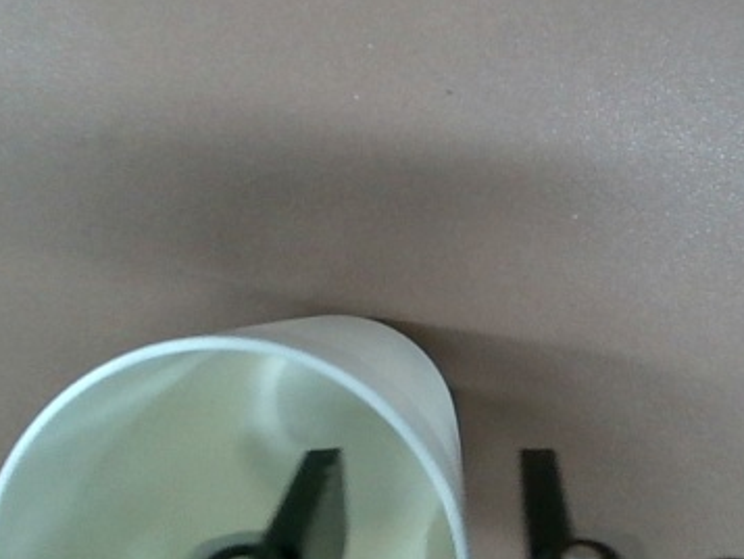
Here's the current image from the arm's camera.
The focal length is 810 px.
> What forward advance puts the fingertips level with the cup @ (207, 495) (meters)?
0.015 meters
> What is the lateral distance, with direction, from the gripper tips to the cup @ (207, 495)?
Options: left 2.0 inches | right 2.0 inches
left 2.0 inches
